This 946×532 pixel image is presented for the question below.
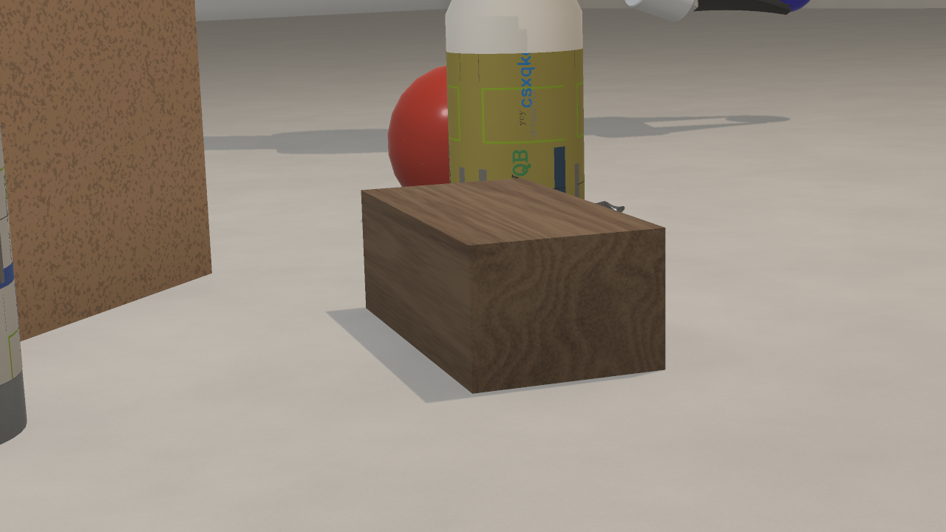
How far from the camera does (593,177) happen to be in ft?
2.626

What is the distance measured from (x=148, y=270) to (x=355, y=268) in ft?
0.272

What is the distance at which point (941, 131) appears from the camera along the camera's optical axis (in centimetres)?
96.9

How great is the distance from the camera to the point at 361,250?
0.608 m

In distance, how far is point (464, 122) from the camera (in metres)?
0.547

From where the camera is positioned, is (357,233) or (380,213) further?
(357,233)

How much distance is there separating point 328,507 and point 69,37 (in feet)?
0.772

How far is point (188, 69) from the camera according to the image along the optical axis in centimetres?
54.6

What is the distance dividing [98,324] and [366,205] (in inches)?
3.90

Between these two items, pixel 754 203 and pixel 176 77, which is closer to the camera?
pixel 176 77

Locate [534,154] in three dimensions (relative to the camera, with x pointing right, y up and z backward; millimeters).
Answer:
(23, 42, -541)

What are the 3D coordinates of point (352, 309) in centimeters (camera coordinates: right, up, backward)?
(-4.1, -1.5, -50.0)

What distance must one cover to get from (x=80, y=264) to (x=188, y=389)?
0.353 feet

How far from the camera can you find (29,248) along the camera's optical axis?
1.540 feet

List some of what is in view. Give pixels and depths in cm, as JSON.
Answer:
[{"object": "block", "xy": [516, 282], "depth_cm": 39.5}]

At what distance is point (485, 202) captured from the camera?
459 mm

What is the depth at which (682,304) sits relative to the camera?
0.494 meters
